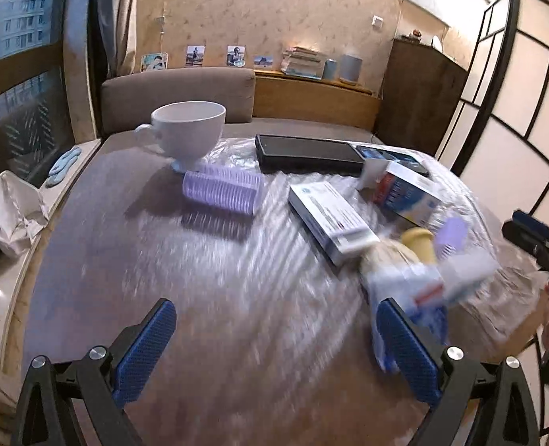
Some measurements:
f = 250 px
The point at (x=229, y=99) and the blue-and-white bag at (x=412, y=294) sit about 142.6 cm from each other.
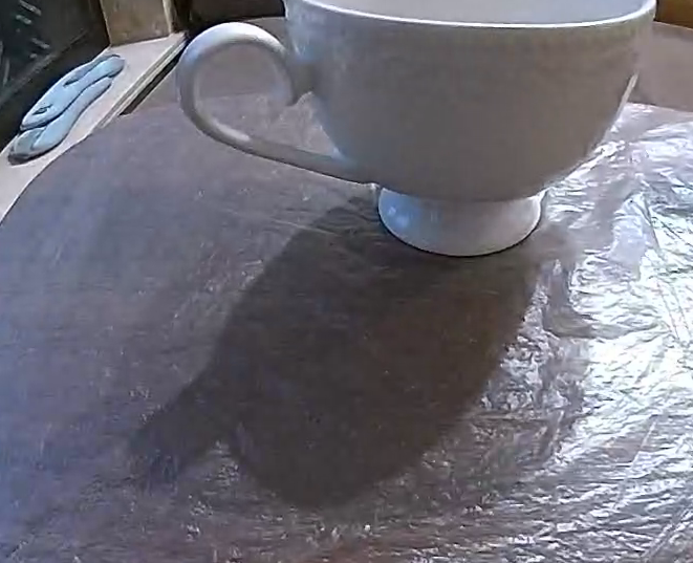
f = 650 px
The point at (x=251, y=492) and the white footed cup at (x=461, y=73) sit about 8.9 cm from each other.
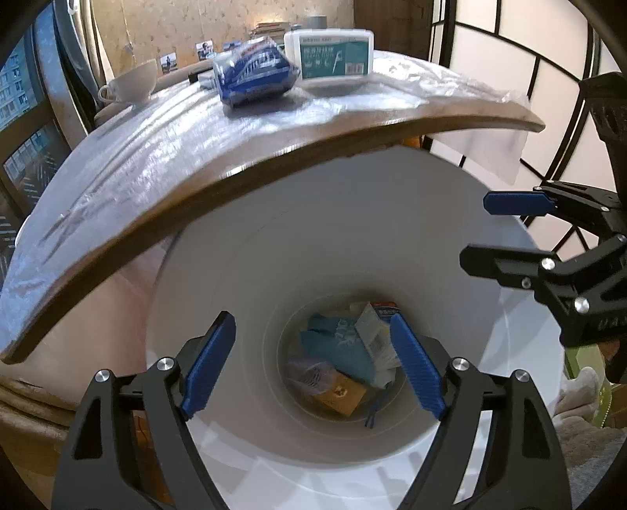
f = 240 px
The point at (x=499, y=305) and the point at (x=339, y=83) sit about 24.5 cm from each other.
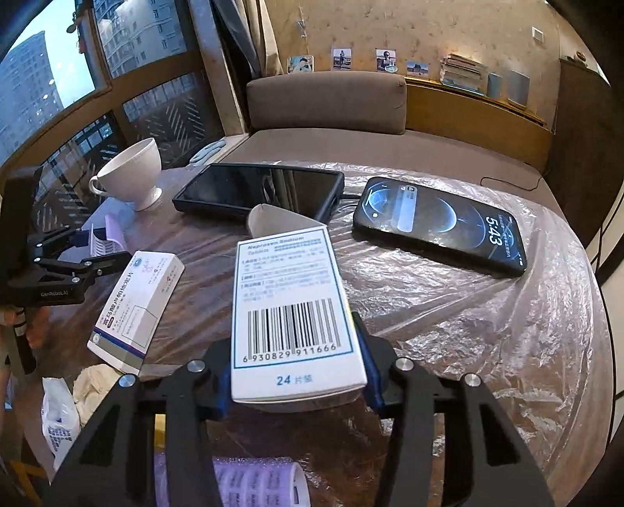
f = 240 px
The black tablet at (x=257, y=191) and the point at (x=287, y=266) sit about 11.2 cm from each other.
